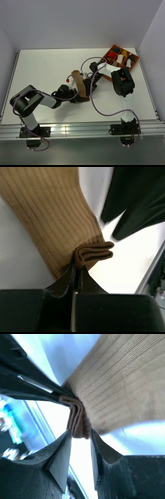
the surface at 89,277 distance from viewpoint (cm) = 10.1
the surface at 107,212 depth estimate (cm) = 13.7
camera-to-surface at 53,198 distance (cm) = 12.9
